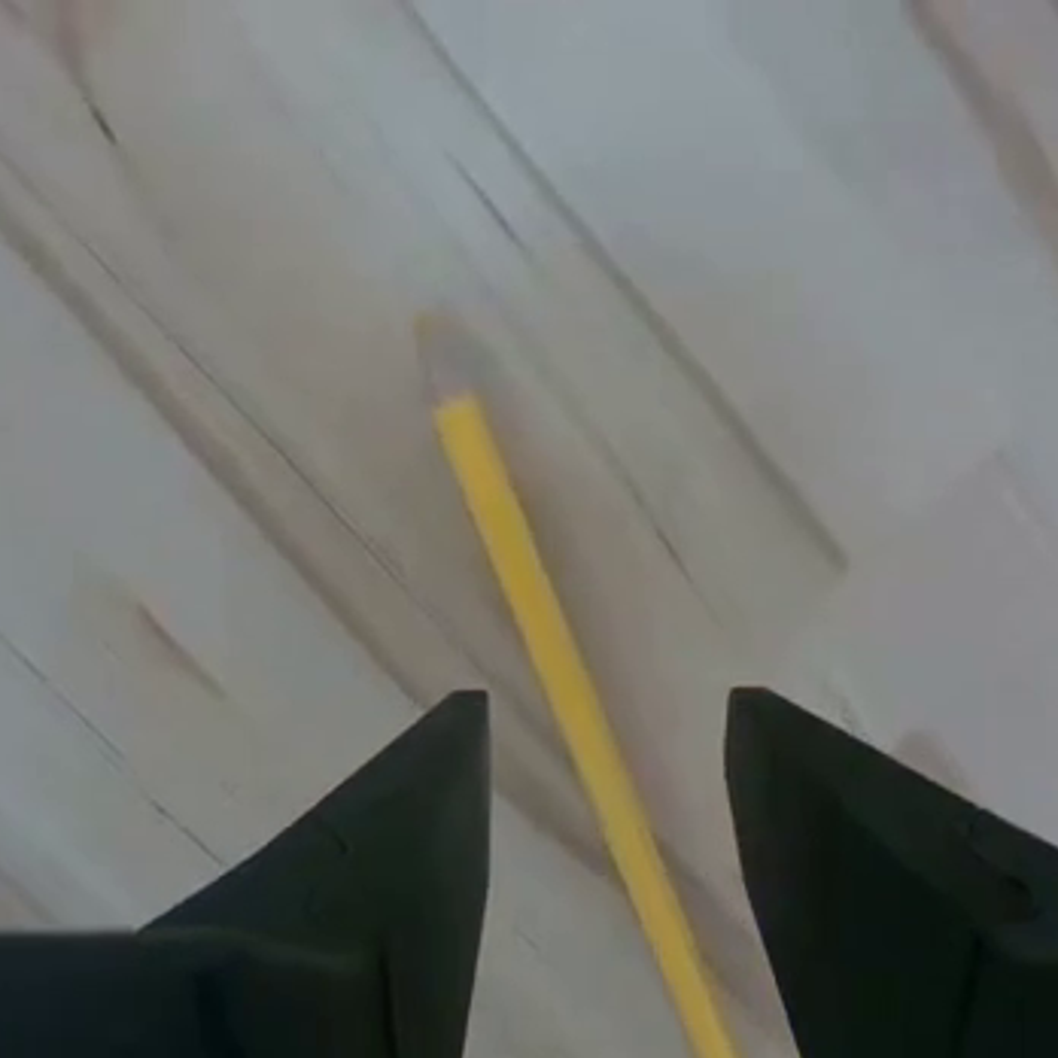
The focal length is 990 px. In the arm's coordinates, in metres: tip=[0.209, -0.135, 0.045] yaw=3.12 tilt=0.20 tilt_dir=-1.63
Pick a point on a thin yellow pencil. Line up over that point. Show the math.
Thin yellow pencil: pixel (557, 676)
Spot straight below the gripper: (571, 603)
Offset right in the picture ≈ -0.002 m
Offset up in the picture ≈ -0.012 m
Picture right, in the arm's axes = (cos(yaw), sin(yaw)) = (cos(3.12), sin(3.12)) = (-1.000, 0.022)
Picture up, in the arm's axes = (-sin(yaw), cos(yaw)) = (-0.022, -1.000)
Move = offset right × picture right + offset up × picture up = -0.002 × (-1.000, 0.022) + (-0.012) × (-0.022, -1.000) = (0.002, 0.012) m
Goal = tip + move = (0.209, -0.135) + (0.002, 0.012) = (0.211, -0.123) m
Distance to move = √(0.002² + 0.012²) = 0.012 m
Lined up before the move (within 0.02 m)? 0.012 < 0.02, so yes
